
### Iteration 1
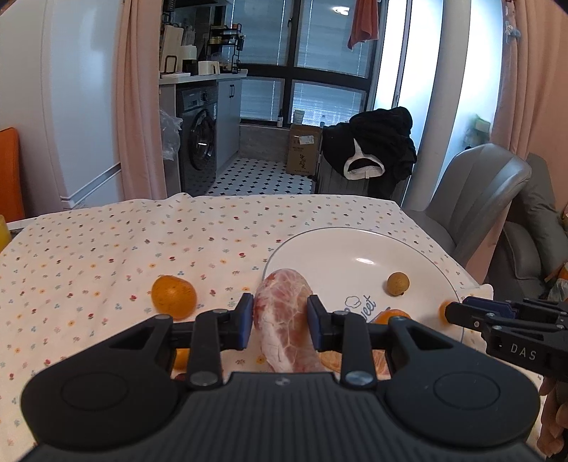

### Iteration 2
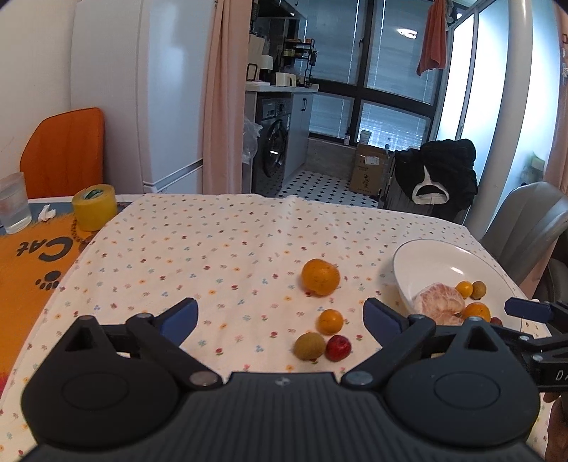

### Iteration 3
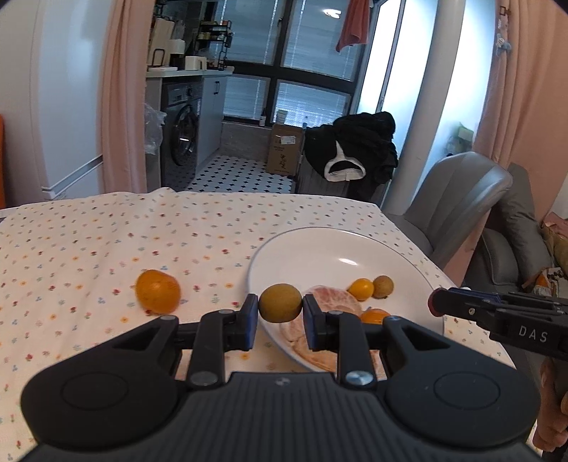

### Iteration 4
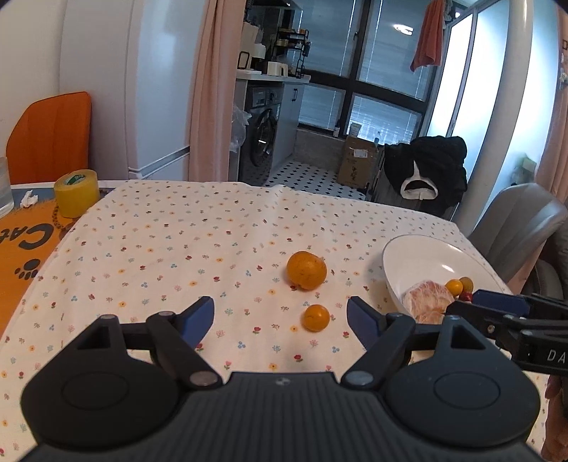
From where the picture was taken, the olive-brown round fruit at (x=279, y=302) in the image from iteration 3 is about 13.6 cm away.
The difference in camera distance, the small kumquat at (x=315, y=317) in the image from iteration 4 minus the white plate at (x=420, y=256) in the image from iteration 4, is -10.7 cm.
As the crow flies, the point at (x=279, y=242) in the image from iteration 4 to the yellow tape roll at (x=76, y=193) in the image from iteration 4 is 32.2 cm.
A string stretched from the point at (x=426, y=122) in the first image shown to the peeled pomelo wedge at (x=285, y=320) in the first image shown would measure 128.4 cm.
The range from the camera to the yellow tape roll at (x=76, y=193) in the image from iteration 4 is 31.2 cm.
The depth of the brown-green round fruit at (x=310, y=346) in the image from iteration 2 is 22.2 cm.
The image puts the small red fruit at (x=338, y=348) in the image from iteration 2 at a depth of 22.2 cm.
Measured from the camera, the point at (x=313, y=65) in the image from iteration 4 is 240.8 cm away.
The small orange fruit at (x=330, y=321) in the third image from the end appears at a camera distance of 24.7 cm.
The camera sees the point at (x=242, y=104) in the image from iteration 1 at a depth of 257.4 cm.
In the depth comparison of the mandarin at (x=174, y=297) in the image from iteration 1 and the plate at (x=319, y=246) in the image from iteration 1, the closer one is the mandarin.
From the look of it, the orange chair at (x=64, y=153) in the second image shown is 72.6 cm from the camera.
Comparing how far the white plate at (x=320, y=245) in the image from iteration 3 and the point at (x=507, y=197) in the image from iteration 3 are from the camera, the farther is the point at (x=507, y=197) in the image from iteration 3.
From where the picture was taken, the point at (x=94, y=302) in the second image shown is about 22.0 cm away.
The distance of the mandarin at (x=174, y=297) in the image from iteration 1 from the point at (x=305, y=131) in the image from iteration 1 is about 236.4 cm.
